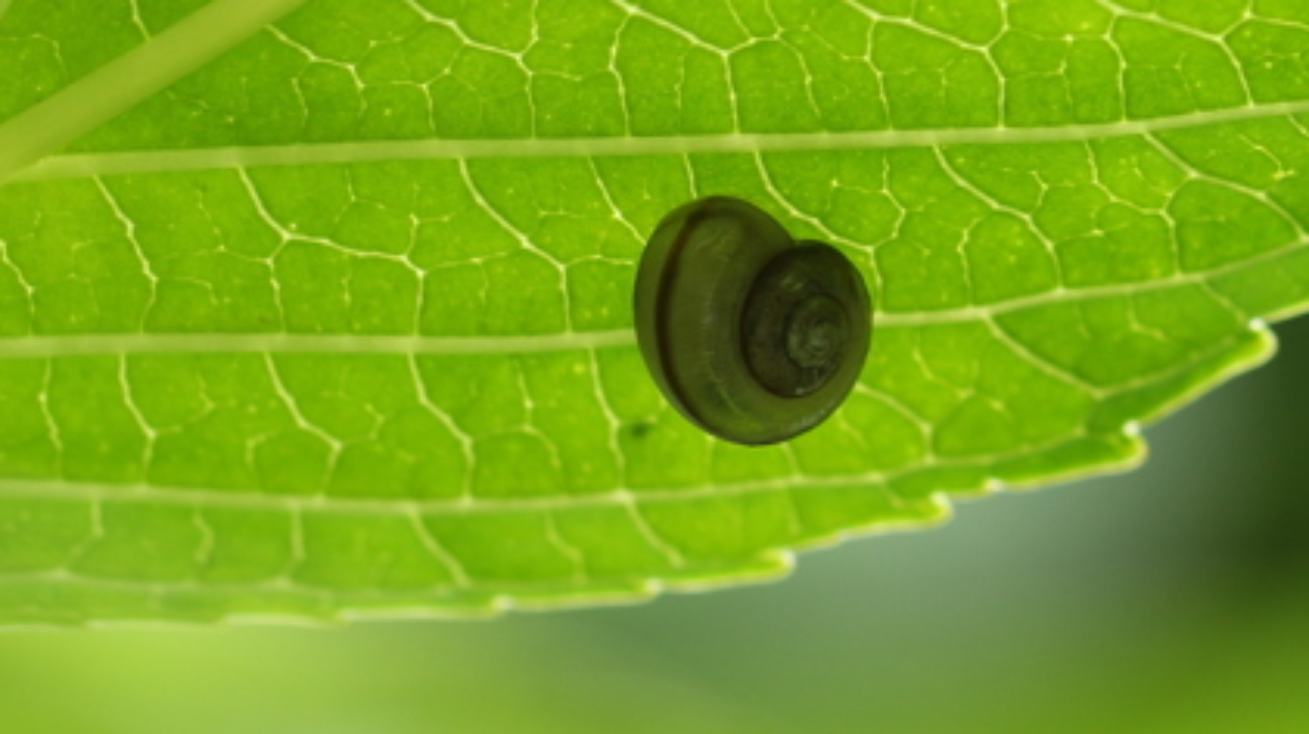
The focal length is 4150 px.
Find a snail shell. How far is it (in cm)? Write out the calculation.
Position in the image: (747, 321)
Endpoints: (660, 222), (831, 415)
Apparent size = sqrt((831 - 660)**2 + (415 - 222)**2) = 258 px
Real size ~ 1.1 cm
Depth = focal length * real size / apparent size = 4150 * 1.1 / 258 = 17.7 cm
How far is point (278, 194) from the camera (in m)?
0.180
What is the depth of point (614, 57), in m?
0.183
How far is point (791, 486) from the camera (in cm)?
19.9
